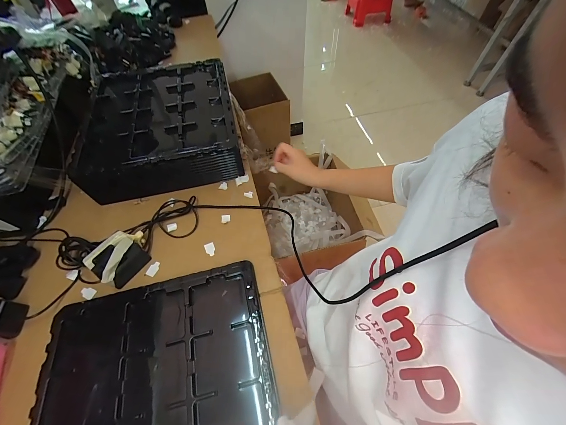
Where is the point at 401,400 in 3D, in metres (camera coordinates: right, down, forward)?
(0.124, 0.197, 0.259)

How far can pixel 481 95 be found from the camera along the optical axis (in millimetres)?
1753

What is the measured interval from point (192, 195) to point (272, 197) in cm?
58.8

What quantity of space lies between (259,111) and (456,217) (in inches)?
41.70

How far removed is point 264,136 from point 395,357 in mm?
1221

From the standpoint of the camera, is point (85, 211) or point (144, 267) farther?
point (85, 211)

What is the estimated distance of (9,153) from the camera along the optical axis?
16.38 inches

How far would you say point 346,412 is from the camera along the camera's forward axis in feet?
1.32

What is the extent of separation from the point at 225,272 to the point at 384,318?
0.27 metres

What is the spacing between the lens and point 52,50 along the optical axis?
57.9 cm

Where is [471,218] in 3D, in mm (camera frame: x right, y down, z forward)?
(162, 5, 212)

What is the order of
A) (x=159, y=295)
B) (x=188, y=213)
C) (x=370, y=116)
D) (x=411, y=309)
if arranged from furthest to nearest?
(x=370, y=116), (x=188, y=213), (x=159, y=295), (x=411, y=309)

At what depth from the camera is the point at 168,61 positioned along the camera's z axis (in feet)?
2.84

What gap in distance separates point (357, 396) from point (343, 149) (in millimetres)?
1640

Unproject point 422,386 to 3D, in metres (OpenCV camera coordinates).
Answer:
(0.130, 0.162, 0.230)

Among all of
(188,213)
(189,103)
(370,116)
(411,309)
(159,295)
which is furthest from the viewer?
(370,116)

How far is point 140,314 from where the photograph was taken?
428 mm

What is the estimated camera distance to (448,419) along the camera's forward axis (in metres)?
0.21

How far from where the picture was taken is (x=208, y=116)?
2.069 feet

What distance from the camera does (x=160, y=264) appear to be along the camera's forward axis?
0.48 metres

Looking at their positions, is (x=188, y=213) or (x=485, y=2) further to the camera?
(x=485, y=2)

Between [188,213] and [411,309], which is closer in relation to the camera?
[411,309]

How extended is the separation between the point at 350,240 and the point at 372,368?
0.52 metres
